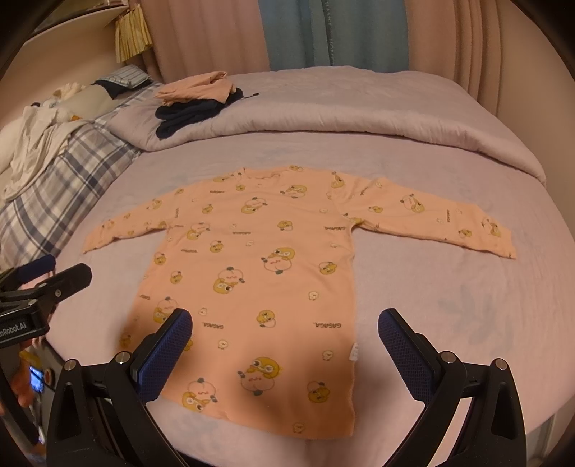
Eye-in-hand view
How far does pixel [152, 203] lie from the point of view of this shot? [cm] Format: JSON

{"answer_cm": 35.0}

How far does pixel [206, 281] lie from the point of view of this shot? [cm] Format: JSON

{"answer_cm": 23.2}

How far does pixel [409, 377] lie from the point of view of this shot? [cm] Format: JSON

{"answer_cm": 7.0}

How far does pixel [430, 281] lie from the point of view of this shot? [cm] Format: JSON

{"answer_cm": 19.6}

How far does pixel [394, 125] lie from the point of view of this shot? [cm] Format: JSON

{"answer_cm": 35.0}

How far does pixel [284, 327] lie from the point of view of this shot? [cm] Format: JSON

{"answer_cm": 19.0}

